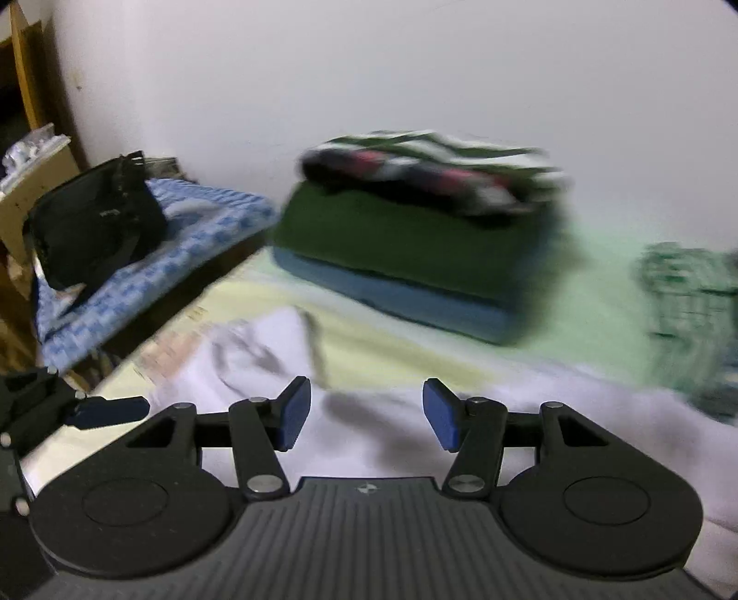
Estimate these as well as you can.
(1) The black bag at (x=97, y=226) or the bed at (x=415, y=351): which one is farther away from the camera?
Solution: black bag
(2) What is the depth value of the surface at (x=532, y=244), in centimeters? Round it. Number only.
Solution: 24
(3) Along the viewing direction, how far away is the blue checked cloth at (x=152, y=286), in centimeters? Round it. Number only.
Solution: 39
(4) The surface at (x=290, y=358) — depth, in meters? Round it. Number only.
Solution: 0.25
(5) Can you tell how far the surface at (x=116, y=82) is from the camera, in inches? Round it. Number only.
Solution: 25
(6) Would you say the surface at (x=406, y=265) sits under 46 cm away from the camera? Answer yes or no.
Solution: yes
